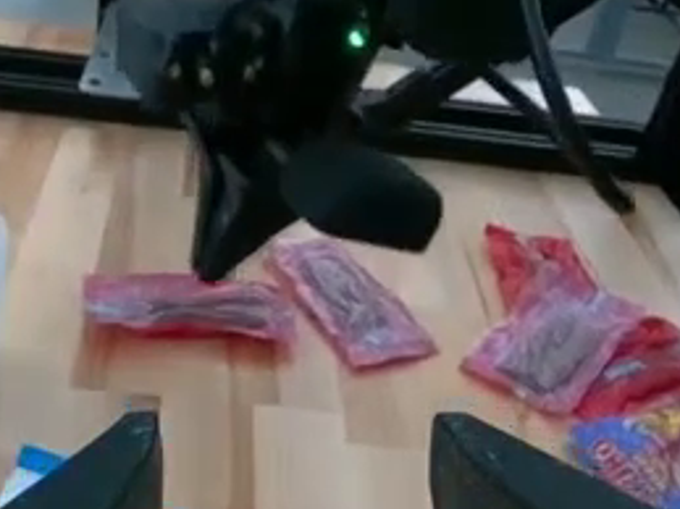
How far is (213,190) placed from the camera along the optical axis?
0.399 meters

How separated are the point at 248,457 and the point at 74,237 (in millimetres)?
189

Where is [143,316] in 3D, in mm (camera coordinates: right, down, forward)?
(-103, 32, 434)

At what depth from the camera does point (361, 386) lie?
16.76 inches

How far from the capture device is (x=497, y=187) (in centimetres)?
63.6

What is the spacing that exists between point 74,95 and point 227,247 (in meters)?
0.267

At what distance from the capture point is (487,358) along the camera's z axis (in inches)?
18.05

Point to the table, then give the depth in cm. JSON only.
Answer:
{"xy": [282, 463], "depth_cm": 37.2}

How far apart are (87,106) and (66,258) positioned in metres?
0.179

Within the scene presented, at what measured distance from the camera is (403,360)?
0.448 metres

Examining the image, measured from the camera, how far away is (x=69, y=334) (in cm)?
41.2

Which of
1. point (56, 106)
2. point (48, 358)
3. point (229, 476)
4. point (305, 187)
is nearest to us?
point (305, 187)

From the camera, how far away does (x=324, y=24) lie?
1.131ft

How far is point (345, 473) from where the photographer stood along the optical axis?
37.6cm

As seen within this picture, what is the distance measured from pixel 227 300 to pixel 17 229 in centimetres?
13.3

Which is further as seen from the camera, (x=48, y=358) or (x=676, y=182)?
(x=676, y=182)

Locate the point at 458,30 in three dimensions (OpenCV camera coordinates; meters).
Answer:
(0.038, -0.075, 0.298)

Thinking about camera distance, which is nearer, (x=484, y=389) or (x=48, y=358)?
(x=48, y=358)
